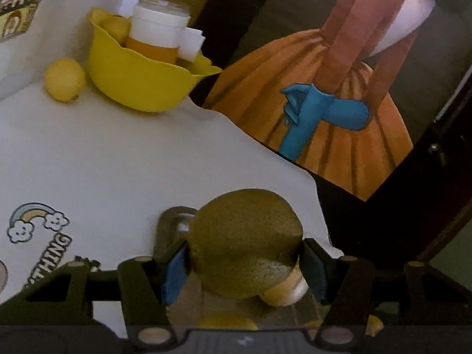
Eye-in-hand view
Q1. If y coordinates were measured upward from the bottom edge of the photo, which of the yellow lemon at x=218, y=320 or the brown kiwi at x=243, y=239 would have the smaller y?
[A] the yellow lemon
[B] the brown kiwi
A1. A

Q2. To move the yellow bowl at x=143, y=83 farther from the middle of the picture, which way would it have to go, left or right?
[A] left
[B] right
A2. A

